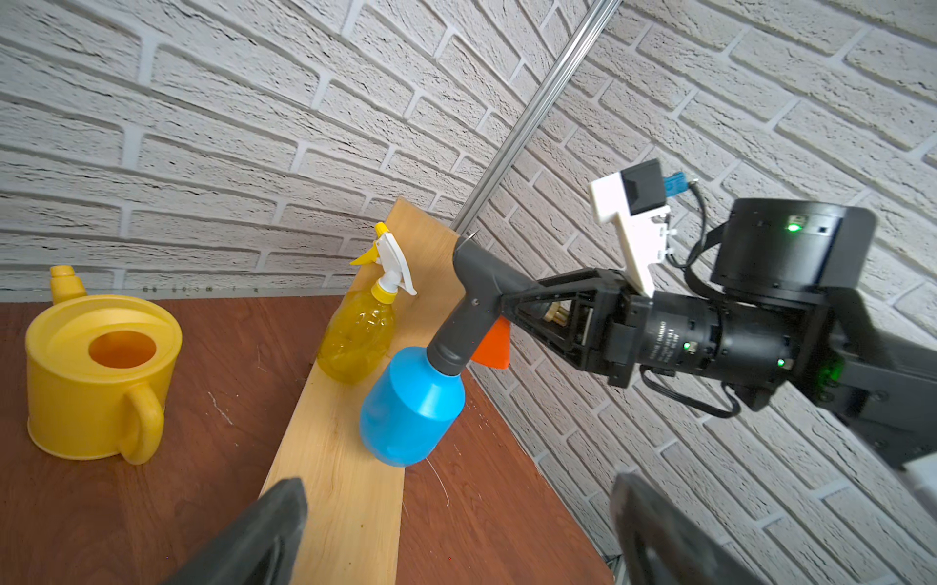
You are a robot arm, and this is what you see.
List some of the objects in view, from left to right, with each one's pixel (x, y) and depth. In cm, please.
yellow watering can: [100, 368], 26.9 cm
light wooden board: [351, 534], 33.3 cm
yellow spray bottle: [360, 333], 42.4 cm

